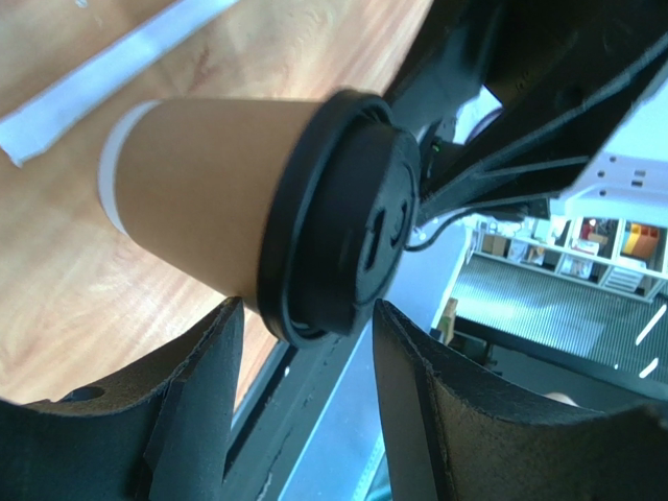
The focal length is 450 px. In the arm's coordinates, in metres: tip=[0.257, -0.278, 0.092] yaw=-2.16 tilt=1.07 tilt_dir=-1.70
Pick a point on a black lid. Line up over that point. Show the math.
Black lid: at (351, 231)
Spot straight below the gripper: (307, 310)
Offset right in the image ≈ -0.005 m (measured in the arm's xy plane; from this camera angle, the point appears right of the landing spot)
Offset up in the image ≈ 0.034 m
Image right, in the arm's axes = (cos(yaw), sin(yaw)) = (cos(-2.16), sin(-2.16)) = (-0.556, -0.831)
Image up, in the arm's axes = (-sin(yaw), cos(yaw)) = (0.831, -0.556)
Move = offset right × image right + offset up × image up = -0.005 × (-0.556, -0.831) + 0.034 × (0.831, -0.556) = (0.031, -0.015) m
Goal = tip + move = (0.257, -0.278) + (0.031, -0.015) = (0.288, -0.293) m
Length of the move = √(0.031² + (-0.015)²) = 0.034 m
Lined up to begin with (within 0.02 m)? 0.034 ≥ 0.02, so no
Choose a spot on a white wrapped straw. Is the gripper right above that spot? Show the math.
White wrapped straw: at (99, 78)
Spot straight below the gripper: (307, 310)
Offset right in the image ≈ 0.000 m
Offset up in the image ≈ 0.066 m
Image right, in the arm's axes = (cos(yaw), sin(yaw)) = (cos(-2.16), sin(-2.16)) = (-0.556, -0.831)
Image up, in the arm's axes = (-sin(yaw), cos(yaw)) = (0.831, -0.556)
Move = offset right × image right + offset up × image up = 0.000 × (-0.556, -0.831) + 0.066 × (0.831, -0.556) = (0.055, -0.037) m
Goal = tip + move = (0.257, -0.278) + (0.055, -0.037) = (0.312, -0.315) m
Length of the move = √(0.055² + (-0.037)²) = 0.066 m
Lined up (within 0.02 m)? 0.066 ≥ 0.02, so no
